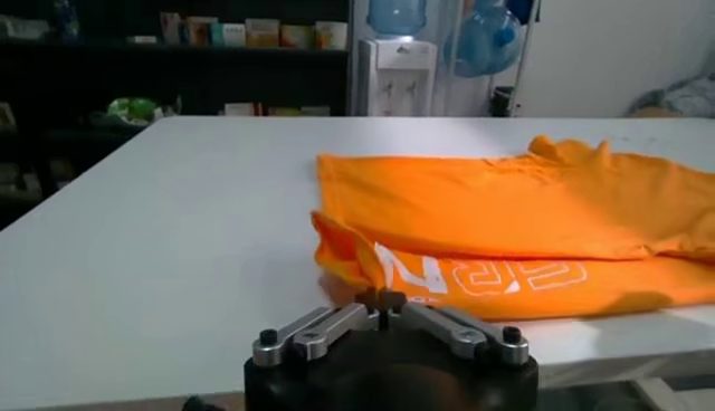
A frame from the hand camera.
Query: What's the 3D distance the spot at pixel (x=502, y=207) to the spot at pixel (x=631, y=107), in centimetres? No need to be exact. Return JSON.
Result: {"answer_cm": 241}
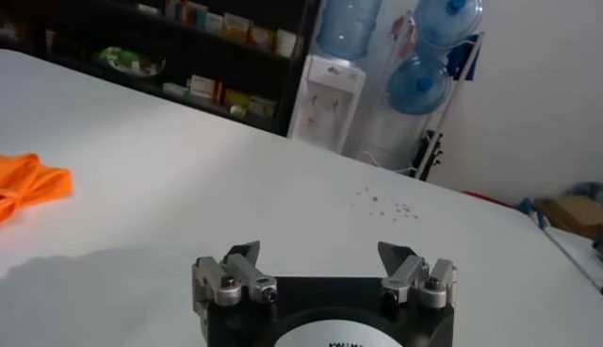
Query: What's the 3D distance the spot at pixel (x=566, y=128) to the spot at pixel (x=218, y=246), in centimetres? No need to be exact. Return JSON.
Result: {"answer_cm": 212}
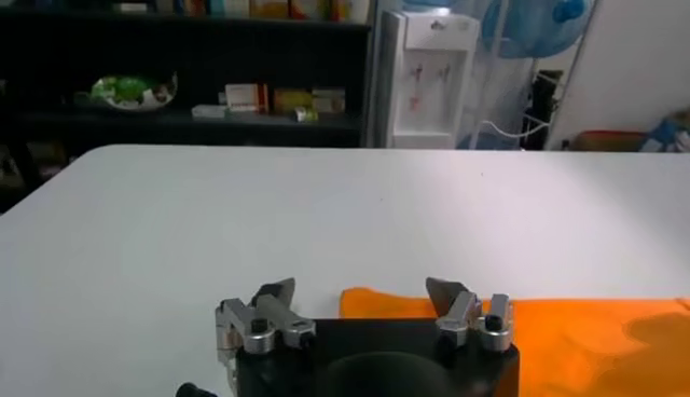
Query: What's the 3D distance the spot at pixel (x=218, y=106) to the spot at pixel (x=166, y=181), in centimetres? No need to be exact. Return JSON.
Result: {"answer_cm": 139}
